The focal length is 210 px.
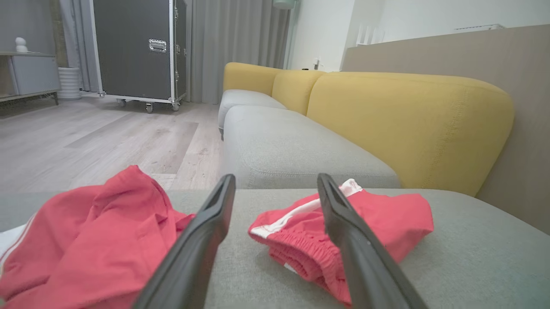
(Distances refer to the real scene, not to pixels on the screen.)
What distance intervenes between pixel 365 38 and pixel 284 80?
820 millimetres

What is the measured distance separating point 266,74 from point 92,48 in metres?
2.26

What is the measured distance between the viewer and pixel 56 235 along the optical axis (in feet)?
0.60

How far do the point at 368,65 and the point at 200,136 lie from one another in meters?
1.40

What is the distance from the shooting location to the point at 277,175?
57.8cm

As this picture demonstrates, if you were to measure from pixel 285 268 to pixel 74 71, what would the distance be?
3.15m

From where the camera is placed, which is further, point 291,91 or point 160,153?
point 291,91

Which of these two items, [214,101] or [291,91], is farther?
[214,101]

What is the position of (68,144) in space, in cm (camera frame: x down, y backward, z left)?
(-12.8, -126.7, 130.1)

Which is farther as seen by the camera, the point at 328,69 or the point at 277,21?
the point at 277,21

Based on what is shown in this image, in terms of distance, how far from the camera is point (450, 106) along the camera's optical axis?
2.068 ft

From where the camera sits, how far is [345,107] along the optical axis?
1.14 m

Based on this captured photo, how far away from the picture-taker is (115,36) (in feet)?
6.16

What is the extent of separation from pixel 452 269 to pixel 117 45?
269.6 cm

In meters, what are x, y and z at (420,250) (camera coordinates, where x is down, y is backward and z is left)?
(0.122, -0.292, -0.205)

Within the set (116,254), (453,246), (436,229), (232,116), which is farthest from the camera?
(232,116)

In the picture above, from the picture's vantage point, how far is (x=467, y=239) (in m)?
0.34

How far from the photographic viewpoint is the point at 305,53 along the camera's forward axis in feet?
8.23

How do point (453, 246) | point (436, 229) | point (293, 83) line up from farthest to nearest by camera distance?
point (293, 83)
point (436, 229)
point (453, 246)

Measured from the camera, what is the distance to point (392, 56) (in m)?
1.25

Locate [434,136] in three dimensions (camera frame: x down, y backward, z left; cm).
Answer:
(-9.0, -66.5, -51.1)

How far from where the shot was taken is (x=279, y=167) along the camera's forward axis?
59.4cm

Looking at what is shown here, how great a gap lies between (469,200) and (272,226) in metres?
0.58
